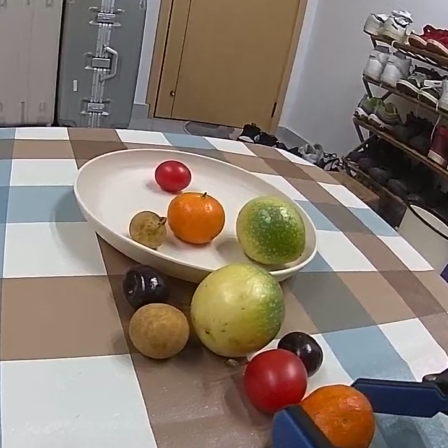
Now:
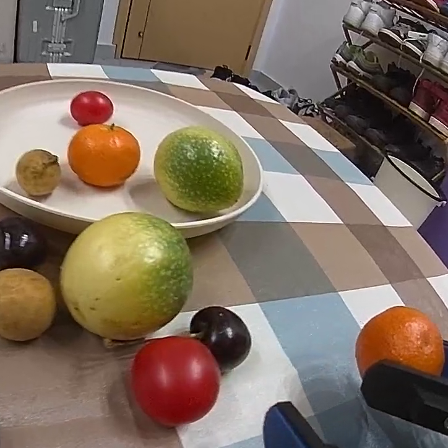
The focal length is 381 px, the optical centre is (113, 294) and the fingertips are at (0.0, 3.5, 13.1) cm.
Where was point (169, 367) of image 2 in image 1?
[274, 372]
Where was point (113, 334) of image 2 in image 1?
[231, 352]
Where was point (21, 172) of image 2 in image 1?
[136, 229]
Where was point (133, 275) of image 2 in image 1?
[252, 306]
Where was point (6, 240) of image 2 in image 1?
[142, 282]
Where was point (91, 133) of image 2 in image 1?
[188, 200]
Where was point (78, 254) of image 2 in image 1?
[208, 292]
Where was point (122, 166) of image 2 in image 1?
[212, 228]
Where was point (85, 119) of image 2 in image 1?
[167, 185]
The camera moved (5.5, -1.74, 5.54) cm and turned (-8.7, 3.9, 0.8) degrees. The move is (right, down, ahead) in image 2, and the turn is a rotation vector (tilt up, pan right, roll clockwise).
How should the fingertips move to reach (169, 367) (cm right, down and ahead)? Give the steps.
Same point in image 1: (274, 372)
Lens distortion: too large to triangulate
Depth by eye ≈ 14.6 cm
Right of the camera = (x - centre x) * depth / focal length = (169 - 113) * 14.6 / 381 = 2.1 cm
Down from the camera = (y - centre y) * depth / focal length = (367 - 294) * 14.6 / 381 = 2.8 cm
Offset = (right, down, depth) - fingertips = (2.1, 2.8, 14.6) - (0.0, 3.5, 13.1) = (2.1, -0.7, 1.5) cm
If I closed now, would that point be between the fingertips? no
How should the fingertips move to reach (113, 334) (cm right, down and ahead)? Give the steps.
Same point in image 1: (231, 352)
Lens distortion: too large to triangulate
Depth by eye ≈ 16.2 cm
Right of the camera = (x - centre x) * depth / focal length = (113 - 113) * 16.2 / 381 = 0.0 cm
Down from the camera = (y - centre y) * depth / focal length = (334 - 294) * 16.2 / 381 = 1.7 cm
Offset = (right, down, depth) - fingertips = (0.0, 1.7, 16.2) - (0.0, 3.5, 13.1) = (0.0, -1.8, 3.1) cm
If I closed now, would that point be between the fingertips? no
